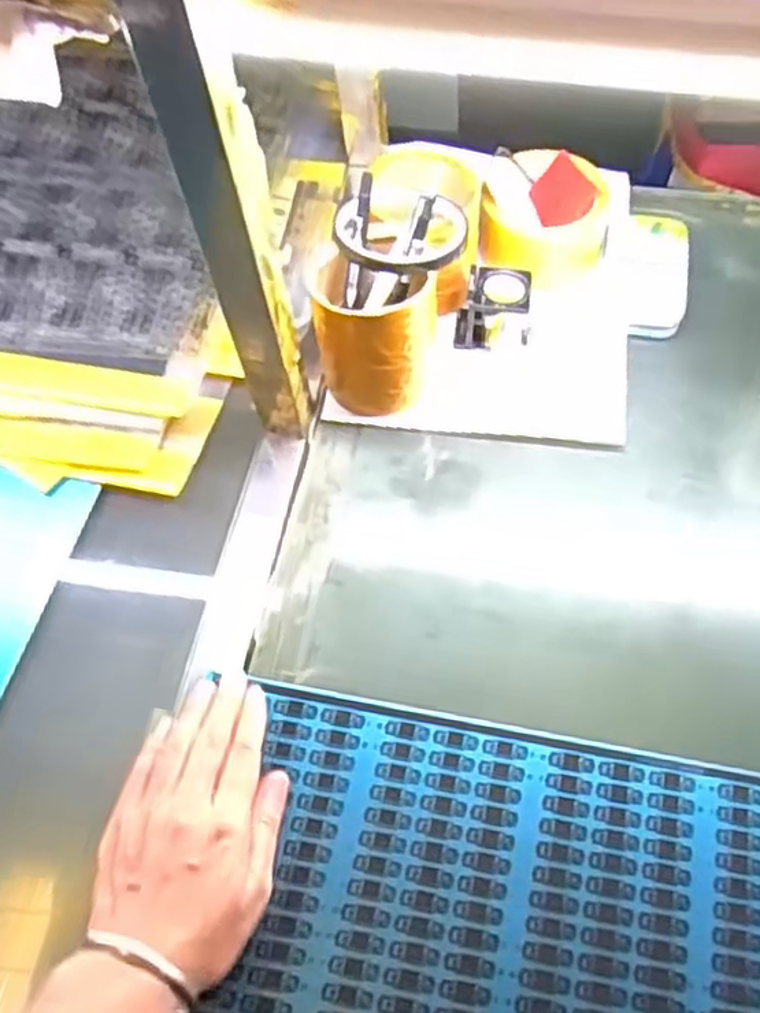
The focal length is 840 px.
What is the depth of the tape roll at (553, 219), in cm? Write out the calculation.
Opposite edges: (545, 149), (545, 289)
Actual size ≈ 10.8 cm
Apparent size = 289 - 149 = 140 px
Distance from the camera = focal length · actual size / apparent size = 840 · 10.8 / 140 = 64.8 cm
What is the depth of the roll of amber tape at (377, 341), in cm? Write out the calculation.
Opposite edges: (341, 254), (342, 408)
Actual size ≈ 10.2 cm
Apparent size = √((342 - 341)² + (408 - 254)²) = 154 px
Distance from the camera = focal length · actual size / apparent size = 840 · 10.2 / 154 = 55.6 cm
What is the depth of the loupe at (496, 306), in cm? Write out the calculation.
Opposite edges: (485, 266), (485, 349)
Actual size ≈ 6.0 cm
Apparent size = 349 - 266 = 83 px
Distance from the camera = focal length · actual size / apparent size = 840 · 6.0 / 83 = 60.7 cm
